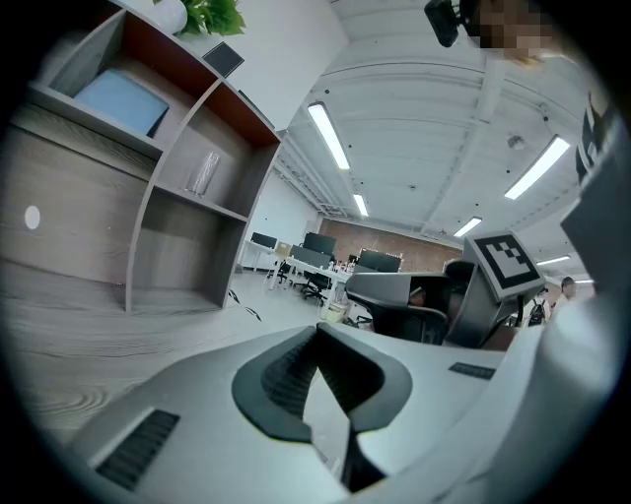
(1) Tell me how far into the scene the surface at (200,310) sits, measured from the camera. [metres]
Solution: Approx. 0.32 m.
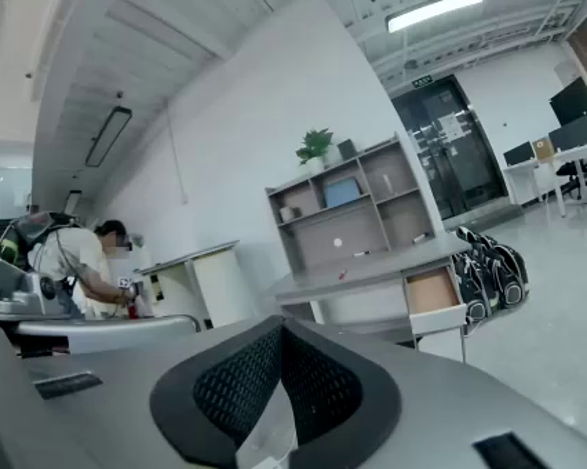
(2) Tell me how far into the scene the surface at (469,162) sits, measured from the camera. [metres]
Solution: Approx. 2.77 m.
